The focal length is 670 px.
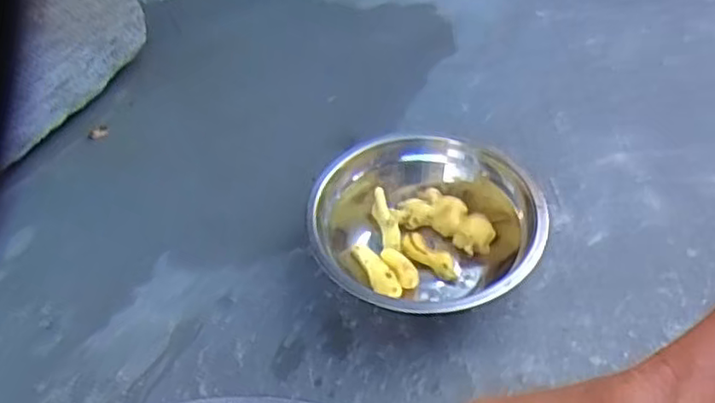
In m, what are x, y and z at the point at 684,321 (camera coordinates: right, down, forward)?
(0.239, 0.087, 0.492)

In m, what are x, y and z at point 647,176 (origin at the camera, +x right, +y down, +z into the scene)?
(0.250, -0.022, 0.581)

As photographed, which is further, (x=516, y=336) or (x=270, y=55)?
(x=270, y=55)

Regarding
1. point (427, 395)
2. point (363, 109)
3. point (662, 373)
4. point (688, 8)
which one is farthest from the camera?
point (688, 8)

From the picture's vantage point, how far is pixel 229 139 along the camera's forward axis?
2.103 ft

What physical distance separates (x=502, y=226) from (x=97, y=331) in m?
0.325

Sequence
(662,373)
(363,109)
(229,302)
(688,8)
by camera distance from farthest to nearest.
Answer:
(688,8)
(363,109)
(229,302)
(662,373)

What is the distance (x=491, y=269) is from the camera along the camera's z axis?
53.8cm

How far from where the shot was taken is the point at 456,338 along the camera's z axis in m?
0.487

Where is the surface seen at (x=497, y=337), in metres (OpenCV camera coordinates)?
(0.101, 0.098, 0.488)

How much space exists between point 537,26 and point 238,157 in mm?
357

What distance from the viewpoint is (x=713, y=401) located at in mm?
242

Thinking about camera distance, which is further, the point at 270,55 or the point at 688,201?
the point at 270,55

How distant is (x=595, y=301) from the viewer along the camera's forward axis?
504 millimetres

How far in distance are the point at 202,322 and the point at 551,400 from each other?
31.4 cm

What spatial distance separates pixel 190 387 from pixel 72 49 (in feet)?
1.111

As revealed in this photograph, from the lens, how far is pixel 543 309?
0.502 m

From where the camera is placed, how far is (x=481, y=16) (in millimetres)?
755

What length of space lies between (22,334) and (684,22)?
0.701m

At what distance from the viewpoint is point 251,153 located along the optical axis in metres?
0.628

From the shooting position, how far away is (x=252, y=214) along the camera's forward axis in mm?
588

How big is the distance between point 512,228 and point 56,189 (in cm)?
40.3
